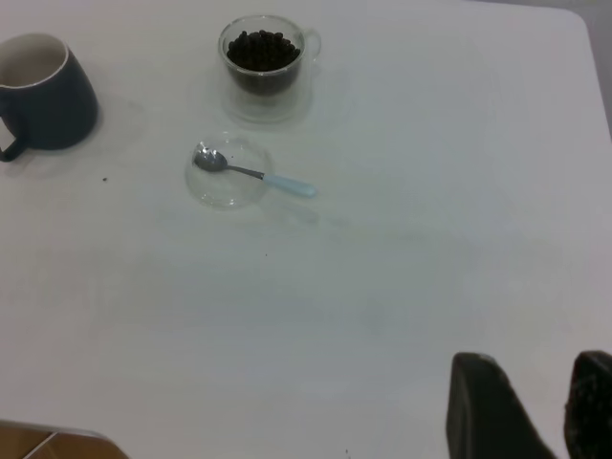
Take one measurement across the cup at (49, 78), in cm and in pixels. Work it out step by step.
Actual size ≈ 10.8 cm
Opposite edges: (49, 35), (49, 149)
Size in the image = 149 - 35 = 114 px
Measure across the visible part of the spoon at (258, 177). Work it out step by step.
Actual size ≈ 12.5 cm
Opposite edges: (195, 153), (309, 197)
Size in the image = sqrt((309 - 195)^2 + (197 - 153)^2) = 122 px
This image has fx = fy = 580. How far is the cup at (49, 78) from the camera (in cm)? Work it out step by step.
Distance = focal length * actual size / size in the image = 580 * 10.8 / 114 = 54.9 cm
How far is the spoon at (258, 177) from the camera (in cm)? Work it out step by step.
Distance = focal length * actual size / size in the image = 580 * 12.5 / 122 = 59.4 cm
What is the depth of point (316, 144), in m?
0.60
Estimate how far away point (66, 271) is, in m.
0.53
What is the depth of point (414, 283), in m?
0.52
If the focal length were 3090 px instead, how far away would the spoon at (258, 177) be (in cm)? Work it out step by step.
Distance = focal length * actual size / size in the image = 3090 * 12.5 / 122 = 316.6 cm
